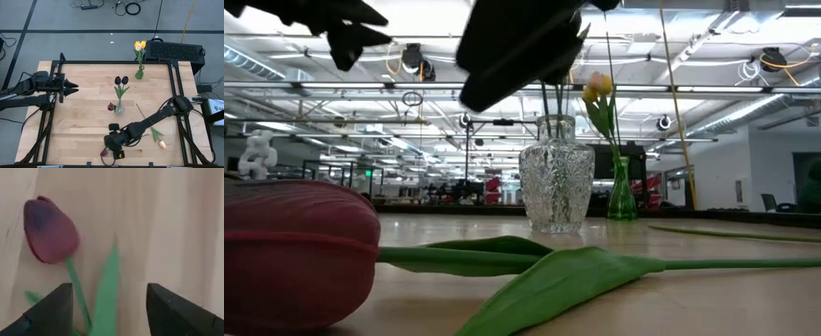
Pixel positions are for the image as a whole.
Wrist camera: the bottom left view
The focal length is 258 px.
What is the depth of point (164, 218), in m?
0.184
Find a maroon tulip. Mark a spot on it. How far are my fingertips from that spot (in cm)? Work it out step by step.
Where the fingertips would meet: at (112, 291), depth: about 10.9 cm
Maroon tulip: at (50, 232), depth: about 16.6 cm
Forward = object depth - fingertip depth = 16.6 - 10.9 = 5.7 cm
Right of the fingertips: about -3.4 cm
Down from the fingertips: about -2.8 cm
Distance = sqrt(forward^2 + right^2 + down^2) = sqrt(5.7^2 + (-3.4)^2 + (-2.8)^2) = 7.2 cm
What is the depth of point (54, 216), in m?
0.166
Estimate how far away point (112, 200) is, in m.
0.190
